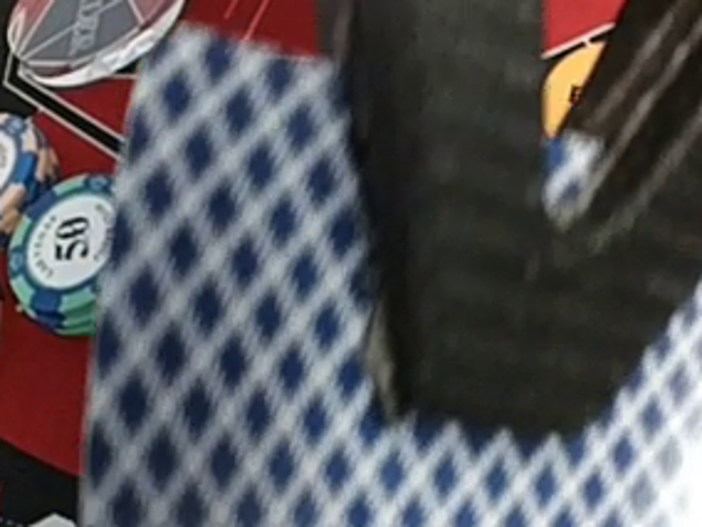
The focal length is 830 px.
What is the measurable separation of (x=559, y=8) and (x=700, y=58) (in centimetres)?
18.2

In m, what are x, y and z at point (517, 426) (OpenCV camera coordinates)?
(0.011, 0.011, 0.056)

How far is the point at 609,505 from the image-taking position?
5.7 centimetres

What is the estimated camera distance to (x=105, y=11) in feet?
0.833

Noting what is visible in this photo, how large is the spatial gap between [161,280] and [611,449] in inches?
1.33

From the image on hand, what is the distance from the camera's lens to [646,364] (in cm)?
5.9

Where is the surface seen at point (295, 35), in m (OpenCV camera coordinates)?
(-0.017, -0.067, 0.239)

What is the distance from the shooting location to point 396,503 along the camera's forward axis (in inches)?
2.14

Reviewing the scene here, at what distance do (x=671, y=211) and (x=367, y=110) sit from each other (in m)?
0.022

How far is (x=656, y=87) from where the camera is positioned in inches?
2.35

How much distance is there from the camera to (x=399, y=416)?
55 mm

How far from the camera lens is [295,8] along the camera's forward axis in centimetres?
24.5

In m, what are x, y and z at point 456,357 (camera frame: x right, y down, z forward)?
(0.007, 0.006, 0.053)

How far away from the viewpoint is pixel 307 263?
55 millimetres

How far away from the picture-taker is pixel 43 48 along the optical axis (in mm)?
252

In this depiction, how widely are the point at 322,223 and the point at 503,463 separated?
0.021 meters

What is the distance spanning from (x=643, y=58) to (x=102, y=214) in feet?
0.552
